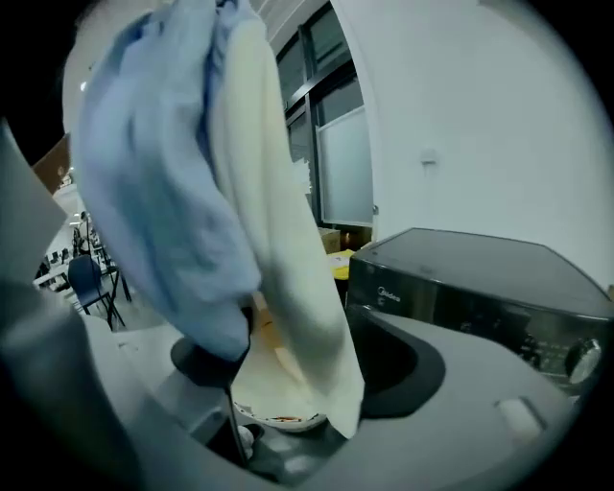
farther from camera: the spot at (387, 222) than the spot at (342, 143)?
nope
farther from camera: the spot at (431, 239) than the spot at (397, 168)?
nope
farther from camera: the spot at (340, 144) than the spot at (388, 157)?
yep
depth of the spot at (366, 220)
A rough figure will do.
about 1.42 meters
